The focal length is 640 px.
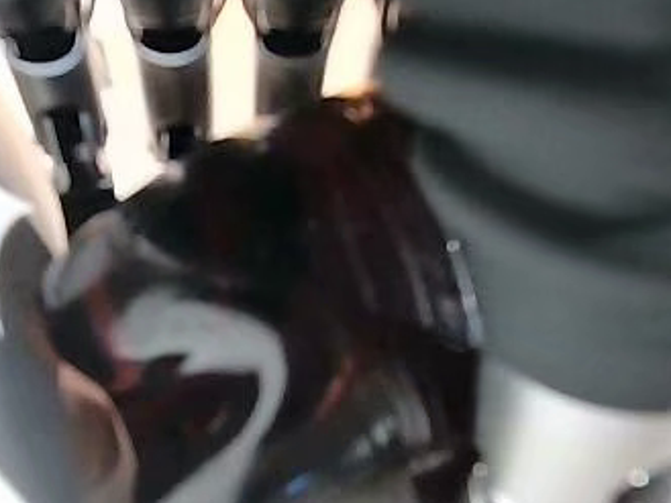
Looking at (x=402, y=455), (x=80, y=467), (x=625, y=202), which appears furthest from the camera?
(x=80, y=467)

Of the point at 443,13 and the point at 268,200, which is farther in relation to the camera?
the point at 268,200

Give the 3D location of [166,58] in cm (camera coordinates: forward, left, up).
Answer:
(12.6, 3.2, 3.6)

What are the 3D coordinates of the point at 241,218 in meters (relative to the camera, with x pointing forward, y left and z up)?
(0.098, 0.014, 0.005)

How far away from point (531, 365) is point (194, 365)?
0.050 m

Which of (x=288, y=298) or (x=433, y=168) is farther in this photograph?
(x=288, y=298)

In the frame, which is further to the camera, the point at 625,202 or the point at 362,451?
the point at 362,451

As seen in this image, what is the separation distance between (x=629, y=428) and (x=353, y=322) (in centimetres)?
3.7

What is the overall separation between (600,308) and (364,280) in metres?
0.036

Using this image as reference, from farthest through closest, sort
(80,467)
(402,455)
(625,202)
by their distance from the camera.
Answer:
(80,467) → (402,455) → (625,202)

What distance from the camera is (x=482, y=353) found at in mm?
81

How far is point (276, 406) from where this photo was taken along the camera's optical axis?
0.304 feet

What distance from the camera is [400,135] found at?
0.098m

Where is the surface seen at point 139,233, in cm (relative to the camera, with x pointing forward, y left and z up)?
(10.1, 3.1, 0.3)

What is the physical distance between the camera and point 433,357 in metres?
0.090

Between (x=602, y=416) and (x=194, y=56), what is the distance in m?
0.096

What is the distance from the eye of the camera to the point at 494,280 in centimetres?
6.9

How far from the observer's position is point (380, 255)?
94 millimetres

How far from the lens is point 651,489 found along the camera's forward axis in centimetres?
8.0

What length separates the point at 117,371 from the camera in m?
0.101

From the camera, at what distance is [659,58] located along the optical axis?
5.3cm

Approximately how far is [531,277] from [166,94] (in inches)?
3.65
